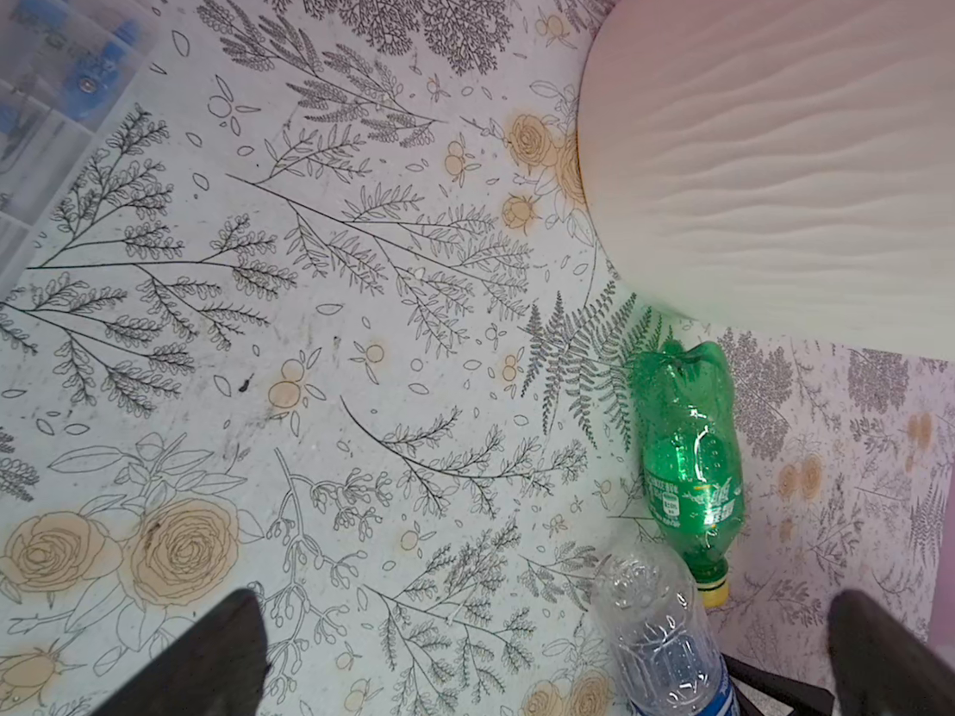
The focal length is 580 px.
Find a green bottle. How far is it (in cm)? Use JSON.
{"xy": [682, 381], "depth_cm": 34.8}
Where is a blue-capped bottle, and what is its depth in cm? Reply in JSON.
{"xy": [647, 603], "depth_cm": 34.4}
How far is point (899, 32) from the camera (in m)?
0.200
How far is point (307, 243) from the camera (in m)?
0.255
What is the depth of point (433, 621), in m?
0.296
